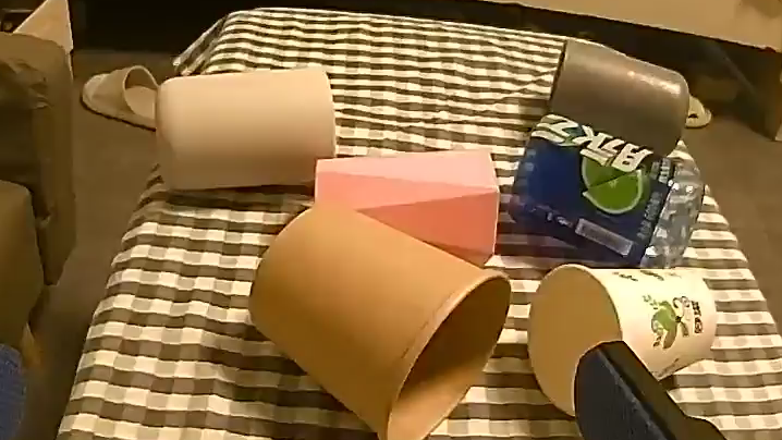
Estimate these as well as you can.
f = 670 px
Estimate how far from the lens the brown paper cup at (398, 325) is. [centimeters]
23.7cm
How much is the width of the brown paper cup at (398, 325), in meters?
0.070m
